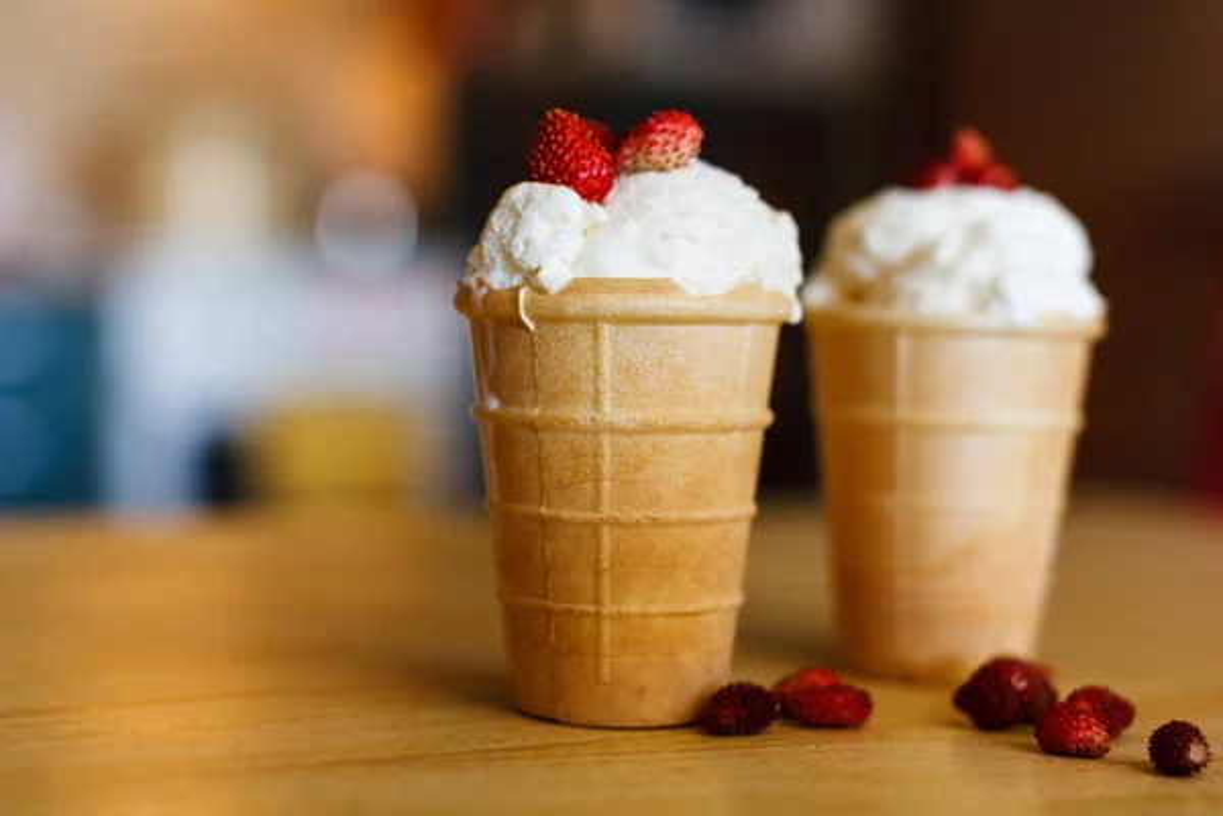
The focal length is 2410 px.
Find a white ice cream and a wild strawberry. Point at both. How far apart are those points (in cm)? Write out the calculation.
White ice cream: at (643, 237), depth ≈ 40.3 cm
Wild strawberry: at (569, 156), depth ≈ 40.6 cm
Offset across the image ≈ 1.9 cm
Depth offset = 40.6 − 40.3 = 0.3 cm
Straight-line distance = √(offset across the image² + depth offset²) = √(1.9² + 0.3²) = 1.9 cm
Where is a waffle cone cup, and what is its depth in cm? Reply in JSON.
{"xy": [620, 488], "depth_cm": 41.0}
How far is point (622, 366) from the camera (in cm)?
40.5
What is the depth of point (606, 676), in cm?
41.4
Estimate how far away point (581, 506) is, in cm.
41.1
